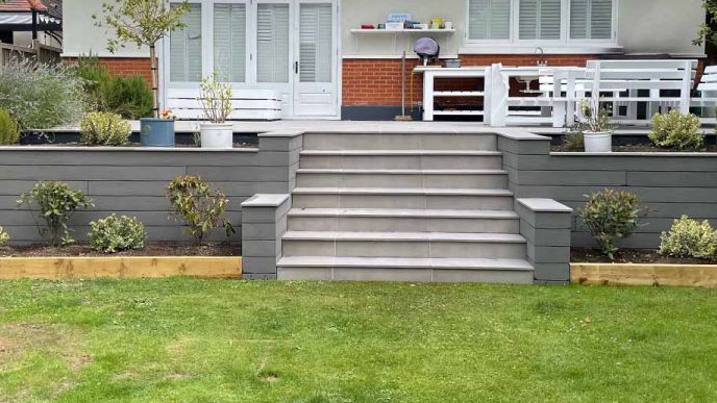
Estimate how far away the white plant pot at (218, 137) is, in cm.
725.0
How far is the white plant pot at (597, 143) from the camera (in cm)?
705.9
